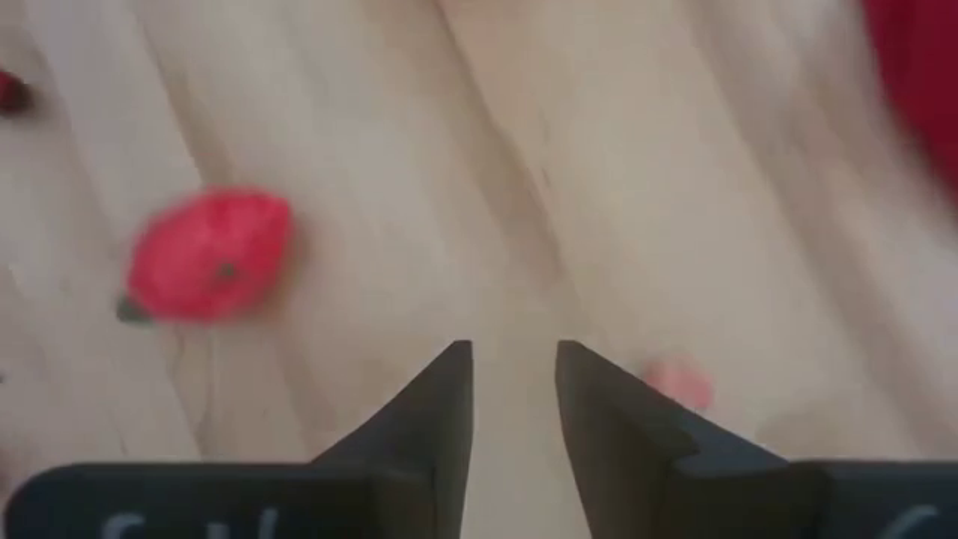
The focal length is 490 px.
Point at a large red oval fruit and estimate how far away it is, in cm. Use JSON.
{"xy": [211, 246], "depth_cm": 18.3}
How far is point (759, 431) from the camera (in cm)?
23.1
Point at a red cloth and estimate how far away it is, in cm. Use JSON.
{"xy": [913, 24], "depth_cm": 22.5}
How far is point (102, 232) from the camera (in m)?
0.225
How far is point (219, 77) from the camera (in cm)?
23.4
